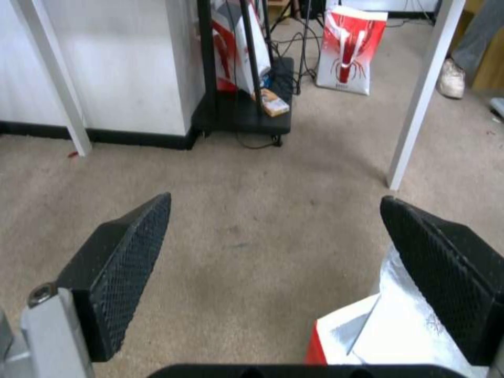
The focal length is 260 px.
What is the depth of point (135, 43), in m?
0.890
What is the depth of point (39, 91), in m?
1.043
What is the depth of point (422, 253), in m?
0.094
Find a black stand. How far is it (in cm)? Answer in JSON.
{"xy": [221, 111], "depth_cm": 112.2}
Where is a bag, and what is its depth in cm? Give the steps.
Pixel: (352, 30)
Endpoints: (322, 44), (373, 53)
Span in the image = √((373 - 322)² + (53 - 44)²) = 52 px
True span ≈ 25.8 cm
Distance = focal length · true span / span in the image = 260 · 25.8 / 52 = 129.0 cm
